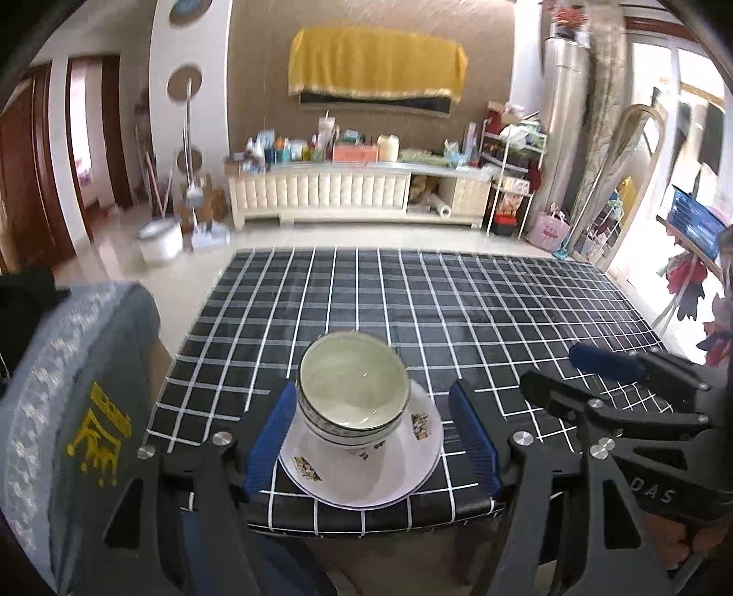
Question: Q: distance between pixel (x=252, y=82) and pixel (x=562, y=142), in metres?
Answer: 2.121

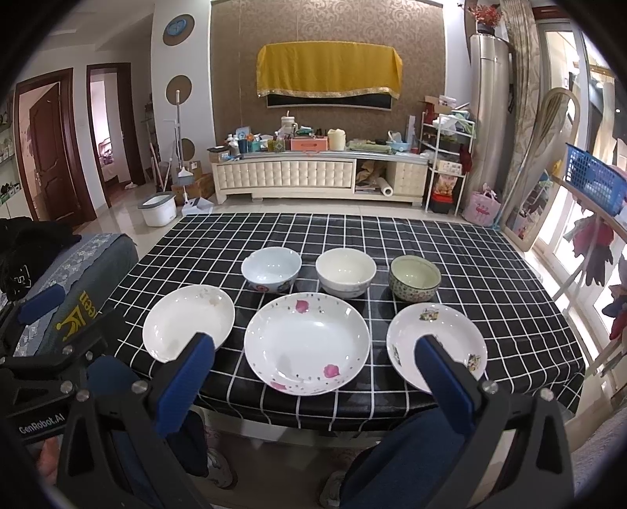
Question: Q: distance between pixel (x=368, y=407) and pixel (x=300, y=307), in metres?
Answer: 0.195

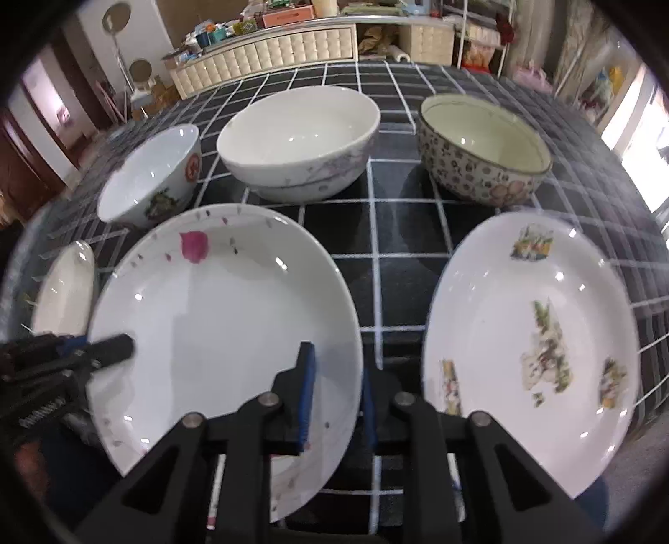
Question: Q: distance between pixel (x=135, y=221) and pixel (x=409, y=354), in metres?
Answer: 0.207

